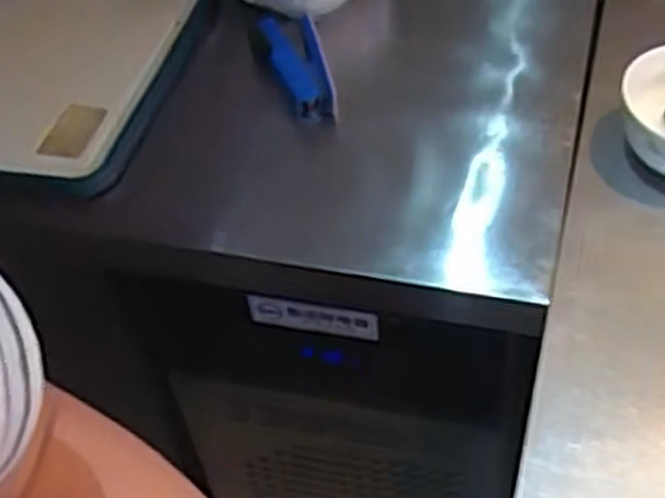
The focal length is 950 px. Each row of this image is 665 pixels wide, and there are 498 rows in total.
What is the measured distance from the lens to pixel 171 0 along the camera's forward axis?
921 mm

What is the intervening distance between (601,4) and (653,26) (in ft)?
0.19

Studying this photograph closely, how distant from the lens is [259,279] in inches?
30.18

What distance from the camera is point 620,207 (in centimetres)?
75.7

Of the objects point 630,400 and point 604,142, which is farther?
point 604,142

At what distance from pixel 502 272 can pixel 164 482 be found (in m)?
0.36

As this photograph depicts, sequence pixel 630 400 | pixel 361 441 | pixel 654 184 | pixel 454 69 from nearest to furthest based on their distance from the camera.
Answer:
pixel 630 400, pixel 654 184, pixel 454 69, pixel 361 441

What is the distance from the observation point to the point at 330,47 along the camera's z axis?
2.902 ft

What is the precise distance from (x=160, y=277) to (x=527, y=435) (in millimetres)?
340

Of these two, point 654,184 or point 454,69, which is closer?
point 654,184

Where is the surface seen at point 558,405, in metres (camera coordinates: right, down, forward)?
(0.158, 0.109, 0.651)

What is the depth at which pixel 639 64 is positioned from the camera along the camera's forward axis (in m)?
0.78

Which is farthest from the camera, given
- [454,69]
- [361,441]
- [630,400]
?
[361,441]

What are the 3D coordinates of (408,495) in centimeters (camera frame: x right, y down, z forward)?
(8.0, 25.4, 99.0)

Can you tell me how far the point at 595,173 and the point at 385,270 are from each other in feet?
0.69

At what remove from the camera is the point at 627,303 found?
2.309 feet

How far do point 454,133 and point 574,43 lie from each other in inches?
7.57

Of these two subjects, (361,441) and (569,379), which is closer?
(569,379)

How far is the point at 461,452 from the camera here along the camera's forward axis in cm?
90.5

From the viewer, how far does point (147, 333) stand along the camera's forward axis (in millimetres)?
911

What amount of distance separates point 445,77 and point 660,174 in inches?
8.42

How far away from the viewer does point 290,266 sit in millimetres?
739

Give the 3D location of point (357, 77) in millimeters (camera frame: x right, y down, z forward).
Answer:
(24, -156, 858)
